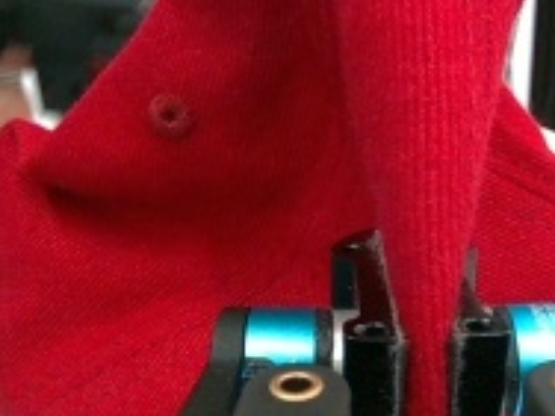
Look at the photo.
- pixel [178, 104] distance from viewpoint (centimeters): 12.3
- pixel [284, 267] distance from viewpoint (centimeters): 13.4
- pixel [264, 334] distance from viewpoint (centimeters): 8.4
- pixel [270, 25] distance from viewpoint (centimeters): 11.0
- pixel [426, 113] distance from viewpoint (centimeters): 8.4
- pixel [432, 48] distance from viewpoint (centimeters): 8.3
